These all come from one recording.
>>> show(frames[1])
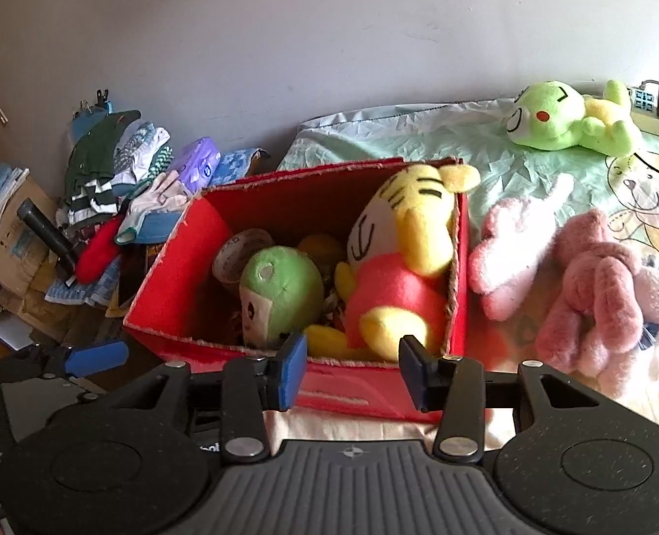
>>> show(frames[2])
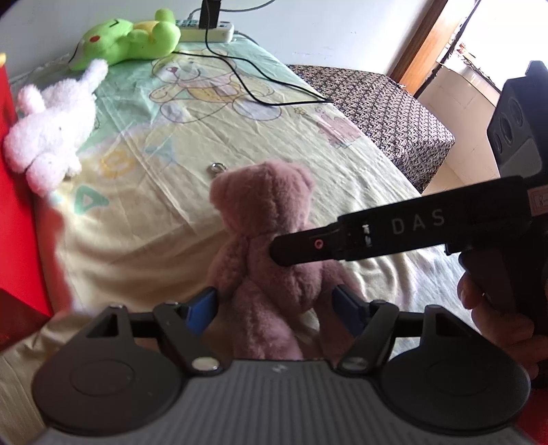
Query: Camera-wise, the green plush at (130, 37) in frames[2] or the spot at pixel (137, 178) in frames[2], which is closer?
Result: spot at pixel (137, 178) in frames[2]
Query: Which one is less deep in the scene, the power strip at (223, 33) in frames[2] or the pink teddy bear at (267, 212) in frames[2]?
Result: pink teddy bear
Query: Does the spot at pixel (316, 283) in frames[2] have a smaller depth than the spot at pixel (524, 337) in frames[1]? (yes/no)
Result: Yes.
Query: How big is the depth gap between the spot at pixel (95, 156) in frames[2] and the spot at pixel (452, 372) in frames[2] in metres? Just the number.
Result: 0.149
